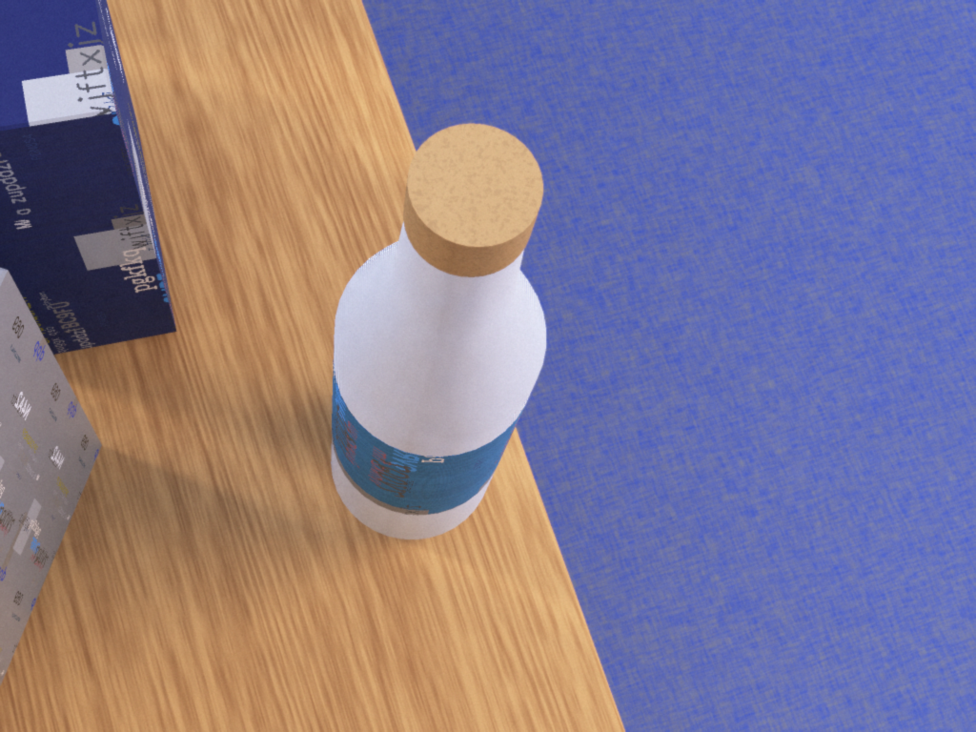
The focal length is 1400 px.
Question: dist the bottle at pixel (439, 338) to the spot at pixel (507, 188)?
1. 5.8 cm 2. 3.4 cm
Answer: 1

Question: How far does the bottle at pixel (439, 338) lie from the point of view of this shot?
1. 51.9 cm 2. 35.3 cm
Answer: 2

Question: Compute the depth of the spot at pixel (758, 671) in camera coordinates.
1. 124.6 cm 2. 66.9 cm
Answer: 1

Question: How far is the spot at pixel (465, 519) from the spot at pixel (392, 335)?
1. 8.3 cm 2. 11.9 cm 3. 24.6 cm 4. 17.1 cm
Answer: 4

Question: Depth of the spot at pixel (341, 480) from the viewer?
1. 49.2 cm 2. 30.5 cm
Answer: 1

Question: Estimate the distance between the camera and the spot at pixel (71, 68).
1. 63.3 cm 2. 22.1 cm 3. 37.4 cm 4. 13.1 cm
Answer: 3

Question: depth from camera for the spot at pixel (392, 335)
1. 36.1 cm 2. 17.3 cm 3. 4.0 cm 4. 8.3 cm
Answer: 1

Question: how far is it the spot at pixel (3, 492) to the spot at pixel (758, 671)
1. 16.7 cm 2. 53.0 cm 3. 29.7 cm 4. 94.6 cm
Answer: 4

